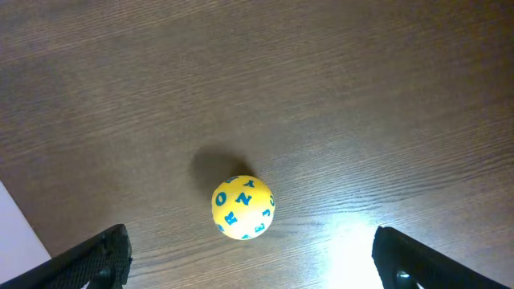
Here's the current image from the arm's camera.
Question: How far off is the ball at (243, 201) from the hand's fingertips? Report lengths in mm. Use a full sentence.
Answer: From the end effector fingertips to the ball at (243, 201) it is 153 millimetres.

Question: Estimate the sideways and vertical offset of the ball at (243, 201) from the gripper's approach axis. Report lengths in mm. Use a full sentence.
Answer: To center the ball at (243, 201) on the tool axis, the gripper moves 11 millimetres to the left and 80 millimetres down.

